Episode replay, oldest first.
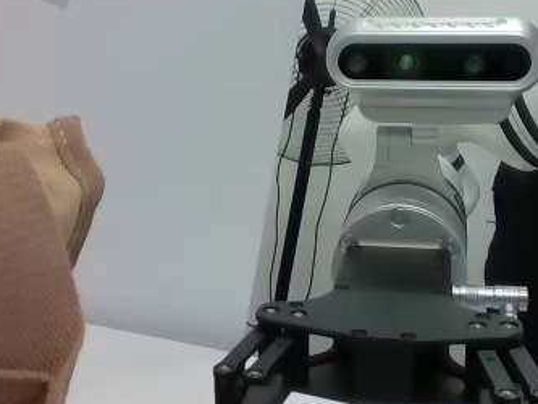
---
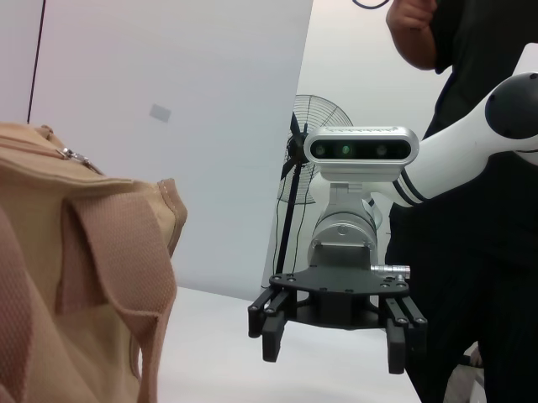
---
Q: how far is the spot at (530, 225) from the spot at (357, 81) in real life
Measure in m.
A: About 1.480 meters, straight-line.
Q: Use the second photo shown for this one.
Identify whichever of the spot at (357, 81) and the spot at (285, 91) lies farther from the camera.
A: I think the spot at (357, 81).
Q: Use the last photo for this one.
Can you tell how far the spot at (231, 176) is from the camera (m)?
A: It's about 0.795 meters away.
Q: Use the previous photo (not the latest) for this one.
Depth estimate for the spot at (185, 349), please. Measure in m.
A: Close to 0.784 meters.
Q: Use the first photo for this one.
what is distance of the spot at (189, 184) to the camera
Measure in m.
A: Depth: 0.806 meters.
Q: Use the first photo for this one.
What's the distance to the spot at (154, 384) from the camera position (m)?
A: I'd estimate 0.699 meters.
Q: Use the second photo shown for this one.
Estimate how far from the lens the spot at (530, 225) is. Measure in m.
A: 0.764 meters.
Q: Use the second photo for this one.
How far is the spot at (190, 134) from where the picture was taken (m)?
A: Estimated at 0.788 meters.
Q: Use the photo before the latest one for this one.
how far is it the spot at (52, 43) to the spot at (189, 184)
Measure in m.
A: approx 0.159 meters
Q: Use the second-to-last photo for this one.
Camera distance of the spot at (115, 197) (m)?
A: I'd estimate 0.808 meters.
